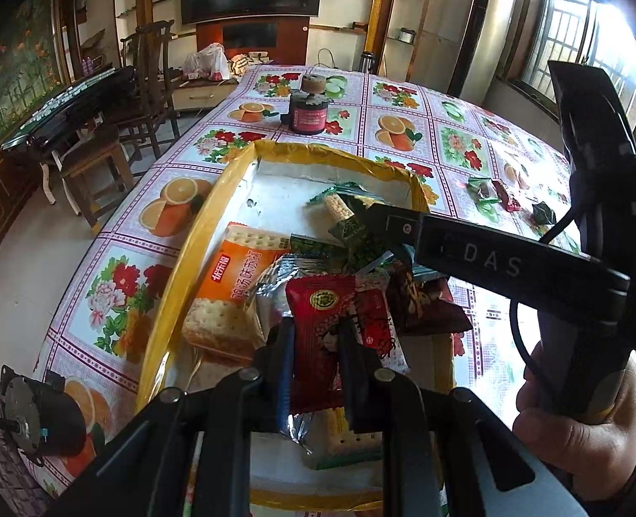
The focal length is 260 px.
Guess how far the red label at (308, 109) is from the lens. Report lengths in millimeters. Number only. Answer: 320
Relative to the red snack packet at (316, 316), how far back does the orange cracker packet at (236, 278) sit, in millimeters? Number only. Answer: 55
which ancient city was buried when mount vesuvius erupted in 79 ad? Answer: pompeii
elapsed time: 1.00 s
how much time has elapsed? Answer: 1.00 s has elapsed.
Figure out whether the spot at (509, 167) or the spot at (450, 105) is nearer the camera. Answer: spot at (509, 167)
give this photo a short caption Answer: gripper reaching for packaged snacks
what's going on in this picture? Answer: a hand-held black gripper is held over a yellow-edged box of wrapped snacks on a table with a fruit and flower print cloth.
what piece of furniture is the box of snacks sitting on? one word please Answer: table
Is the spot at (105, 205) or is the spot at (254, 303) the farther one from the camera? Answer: spot at (105, 205)
